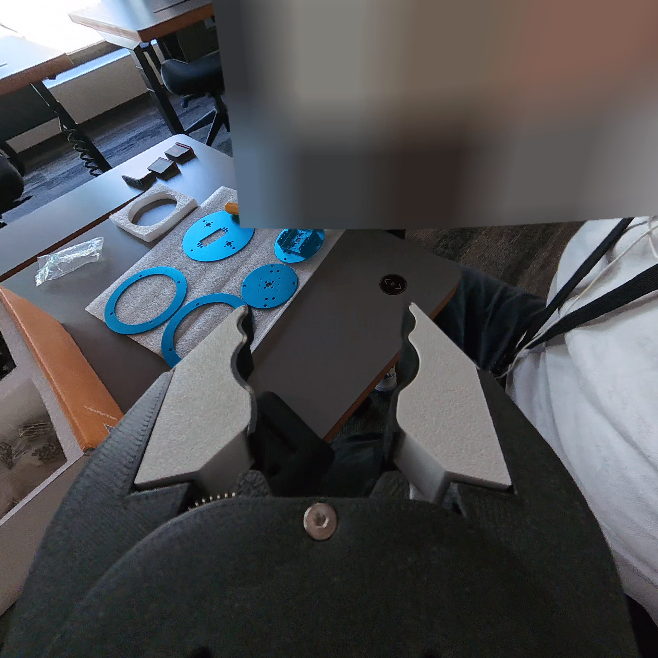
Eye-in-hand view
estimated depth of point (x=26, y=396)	27.5 cm
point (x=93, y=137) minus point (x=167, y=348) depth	201.8 cm
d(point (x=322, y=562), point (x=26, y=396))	37.9 cm
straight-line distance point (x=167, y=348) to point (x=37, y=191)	272.5 cm
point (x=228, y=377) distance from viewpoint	8.7 cm
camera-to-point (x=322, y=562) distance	4.5 cm
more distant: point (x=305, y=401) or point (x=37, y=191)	Point (x=37, y=191)
